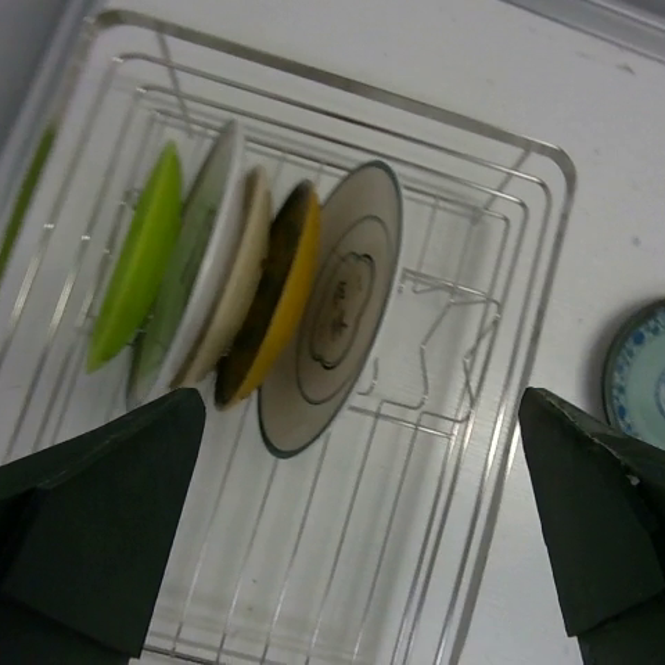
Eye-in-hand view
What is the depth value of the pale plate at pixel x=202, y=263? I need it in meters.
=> Around 0.246 meters.
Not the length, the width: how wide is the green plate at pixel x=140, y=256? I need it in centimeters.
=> Around 2.4 centimeters.
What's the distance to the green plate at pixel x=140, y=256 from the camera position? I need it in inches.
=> Around 10.7 inches.
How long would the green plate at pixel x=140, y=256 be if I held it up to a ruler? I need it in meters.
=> Around 0.117 meters.
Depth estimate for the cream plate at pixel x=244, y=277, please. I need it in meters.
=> Around 0.270 meters.
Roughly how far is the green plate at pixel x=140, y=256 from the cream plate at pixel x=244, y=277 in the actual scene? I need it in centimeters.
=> Around 5.4 centimeters.
